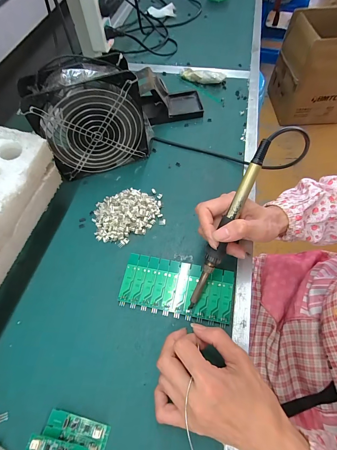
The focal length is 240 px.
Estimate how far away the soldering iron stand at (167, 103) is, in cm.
46.0
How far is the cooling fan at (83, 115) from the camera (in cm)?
36.6
